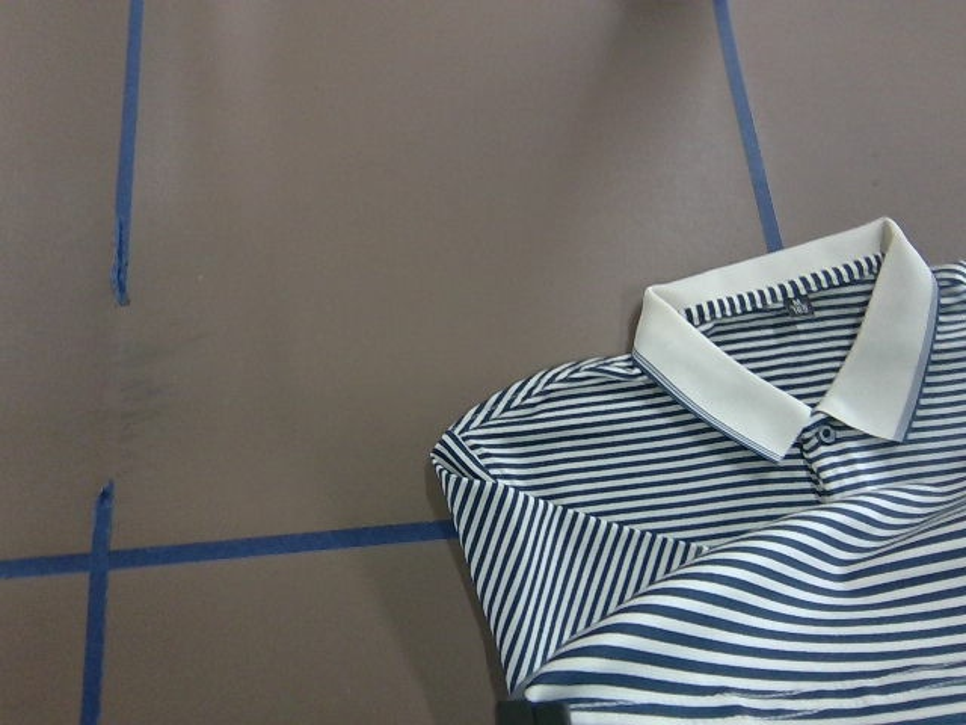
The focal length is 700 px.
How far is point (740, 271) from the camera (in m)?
0.421
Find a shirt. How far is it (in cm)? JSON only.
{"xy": [710, 520], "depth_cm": 38.5}
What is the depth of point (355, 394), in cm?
40.2
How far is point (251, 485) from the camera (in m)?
0.387
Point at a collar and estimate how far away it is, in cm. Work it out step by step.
Pixel: (873, 393)
Edges: (672, 394), (934, 317)
Span in the image = √((934 - 672)² + (394 - 317)²) = 273 px
Real span ≈ 16.5 cm
Distance from the camera = focal length × real span / span in the image = 700 × 16.5 / 273 = 42.3 cm
